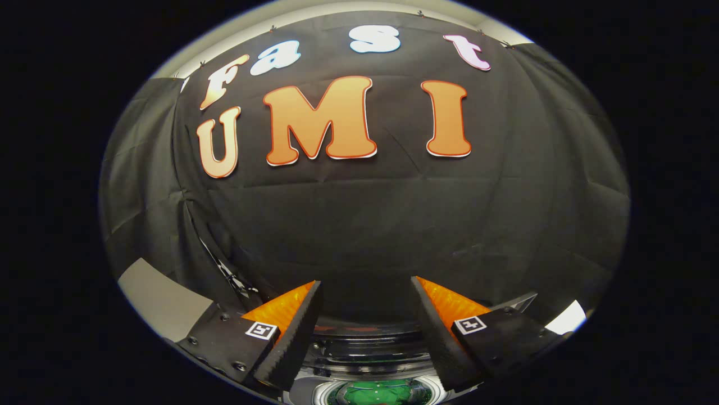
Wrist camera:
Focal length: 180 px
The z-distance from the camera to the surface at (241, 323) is 6.2 cm.
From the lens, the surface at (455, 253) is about 66.6 cm away.
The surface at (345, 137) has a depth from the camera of 54.4 cm.
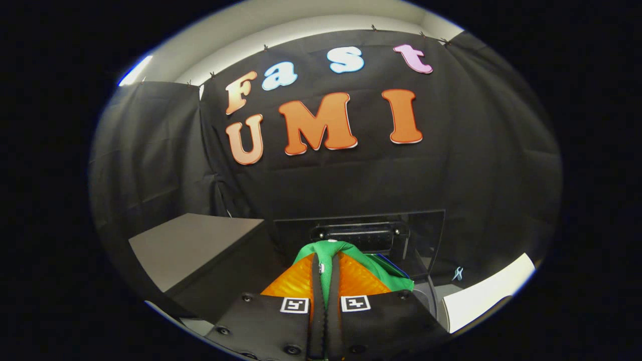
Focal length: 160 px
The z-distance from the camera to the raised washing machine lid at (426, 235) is 31.2 cm.
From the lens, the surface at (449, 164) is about 68.0 cm away.
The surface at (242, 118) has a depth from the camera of 89.4 cm.
